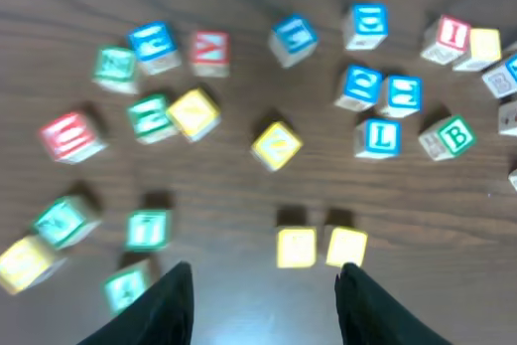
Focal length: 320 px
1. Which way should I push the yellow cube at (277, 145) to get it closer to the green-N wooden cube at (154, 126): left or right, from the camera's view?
Left.
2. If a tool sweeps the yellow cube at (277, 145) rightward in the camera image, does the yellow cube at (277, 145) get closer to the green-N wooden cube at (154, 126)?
No.
